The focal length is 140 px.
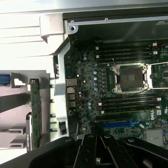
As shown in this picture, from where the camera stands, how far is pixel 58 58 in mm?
217

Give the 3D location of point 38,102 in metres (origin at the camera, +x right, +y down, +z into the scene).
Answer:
(-0.107, 0.044, 0.328)

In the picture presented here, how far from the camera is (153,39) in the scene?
337mm

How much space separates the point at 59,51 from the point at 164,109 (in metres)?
0.304

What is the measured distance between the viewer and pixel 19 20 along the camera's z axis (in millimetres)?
368

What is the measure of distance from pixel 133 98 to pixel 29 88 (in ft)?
0.812

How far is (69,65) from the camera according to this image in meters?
0.346

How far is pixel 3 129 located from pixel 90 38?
317 millimetres

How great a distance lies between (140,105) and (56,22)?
0.274 meters

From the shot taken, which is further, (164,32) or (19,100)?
(19,100)

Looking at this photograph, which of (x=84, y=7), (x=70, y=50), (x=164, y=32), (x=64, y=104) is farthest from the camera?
(x=84, y=7)

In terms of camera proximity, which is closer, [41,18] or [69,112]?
[41,18]

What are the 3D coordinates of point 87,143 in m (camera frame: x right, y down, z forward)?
(0.003, 0.042, 0.096)

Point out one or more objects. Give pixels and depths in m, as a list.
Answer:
- gpu (34, 112): 0.302 m

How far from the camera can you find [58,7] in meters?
0.363

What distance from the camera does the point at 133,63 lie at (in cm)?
34.7

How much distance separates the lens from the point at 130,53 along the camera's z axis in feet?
1.133

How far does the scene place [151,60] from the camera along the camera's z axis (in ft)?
1.135
